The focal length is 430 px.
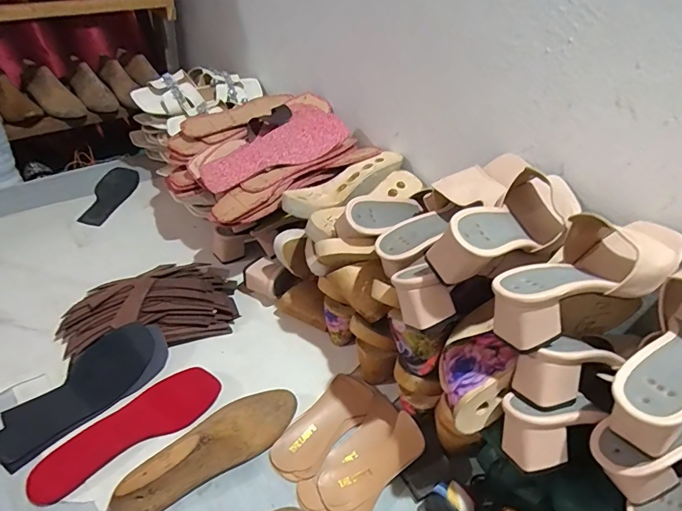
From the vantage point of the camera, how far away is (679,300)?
0.45 m

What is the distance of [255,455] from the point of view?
1.846 ft

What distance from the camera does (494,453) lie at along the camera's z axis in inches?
20.09

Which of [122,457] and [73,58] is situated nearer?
[122,457]

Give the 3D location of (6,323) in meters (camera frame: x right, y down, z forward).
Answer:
(-0.530, 0.108, 0.682)

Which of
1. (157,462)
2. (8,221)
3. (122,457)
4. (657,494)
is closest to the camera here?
(657,494)

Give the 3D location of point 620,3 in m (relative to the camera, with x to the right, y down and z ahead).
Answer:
(0.291, -0.262, 0.449)

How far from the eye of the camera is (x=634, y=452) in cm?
38.4

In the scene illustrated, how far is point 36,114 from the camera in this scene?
103.1 centimetres

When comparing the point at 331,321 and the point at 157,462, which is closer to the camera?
the point at 157,462

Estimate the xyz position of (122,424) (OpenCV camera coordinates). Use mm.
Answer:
(-286, 222, 565)

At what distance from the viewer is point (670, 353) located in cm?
37.9

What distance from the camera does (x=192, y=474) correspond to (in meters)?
0.50

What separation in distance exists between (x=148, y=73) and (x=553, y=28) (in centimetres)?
115.1

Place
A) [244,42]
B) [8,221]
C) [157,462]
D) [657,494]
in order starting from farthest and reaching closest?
1. [244,42]
2. [8,221]
3. [157,462]
4. [657,494]

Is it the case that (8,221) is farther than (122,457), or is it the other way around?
(8,221)

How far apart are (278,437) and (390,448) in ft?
0.50

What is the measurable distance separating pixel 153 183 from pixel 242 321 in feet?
1.57

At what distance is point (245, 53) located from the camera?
1.07m

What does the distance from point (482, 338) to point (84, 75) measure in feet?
3.93

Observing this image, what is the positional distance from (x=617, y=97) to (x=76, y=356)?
2.537 ft

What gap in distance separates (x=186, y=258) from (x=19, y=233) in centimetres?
31.1

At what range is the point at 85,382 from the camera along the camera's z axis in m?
0.59
